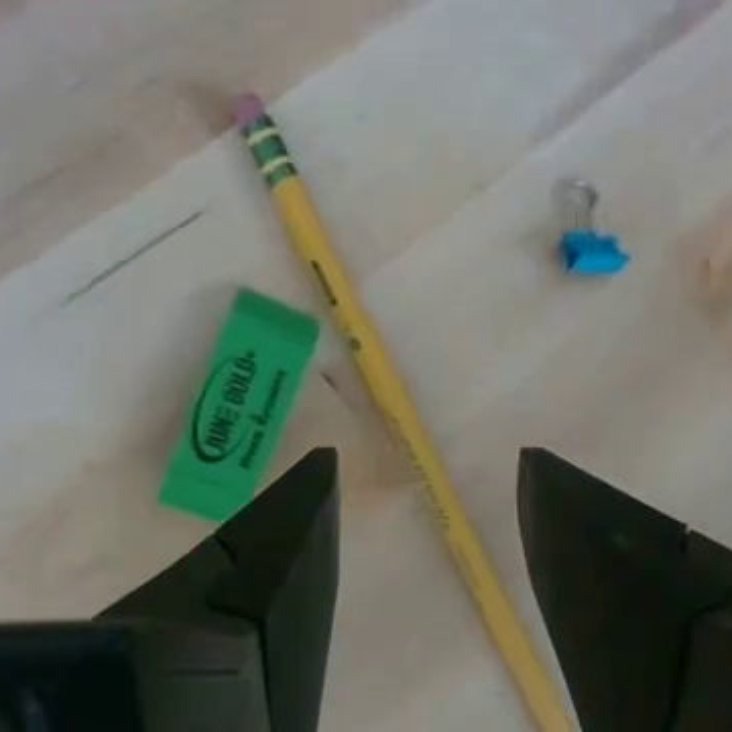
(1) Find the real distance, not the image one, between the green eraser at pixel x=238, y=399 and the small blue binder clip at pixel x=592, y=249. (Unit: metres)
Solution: 0.093
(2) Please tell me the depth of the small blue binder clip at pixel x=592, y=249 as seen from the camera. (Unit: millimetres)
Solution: 162
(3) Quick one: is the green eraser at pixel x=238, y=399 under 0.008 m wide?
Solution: No
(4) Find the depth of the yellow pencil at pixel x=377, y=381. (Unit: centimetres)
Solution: 15.1
